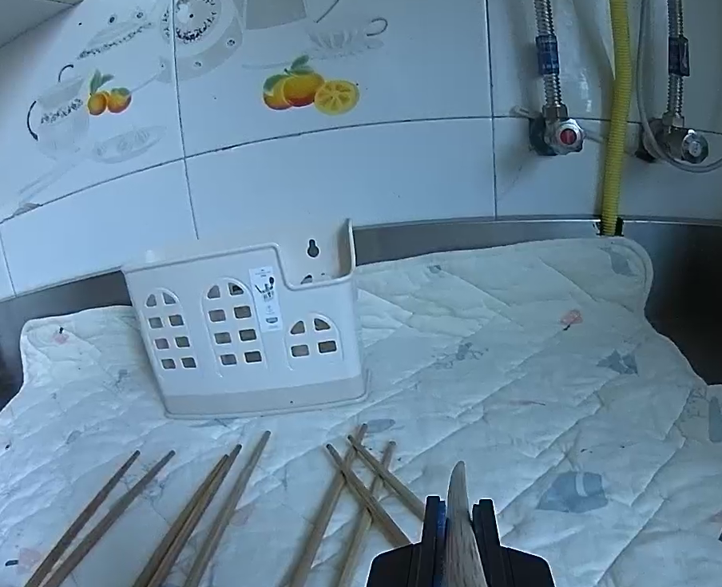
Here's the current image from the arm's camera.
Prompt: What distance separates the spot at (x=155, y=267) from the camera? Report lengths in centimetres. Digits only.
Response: 37.4

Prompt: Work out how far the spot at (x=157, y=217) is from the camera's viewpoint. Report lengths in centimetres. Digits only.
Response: 54.5

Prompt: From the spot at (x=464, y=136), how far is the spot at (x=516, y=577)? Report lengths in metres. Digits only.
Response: 0.471

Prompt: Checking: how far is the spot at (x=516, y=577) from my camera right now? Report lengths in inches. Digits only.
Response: 2.8

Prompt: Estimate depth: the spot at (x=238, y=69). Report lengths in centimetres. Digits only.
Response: 48.3

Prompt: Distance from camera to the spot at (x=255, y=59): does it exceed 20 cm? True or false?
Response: True.

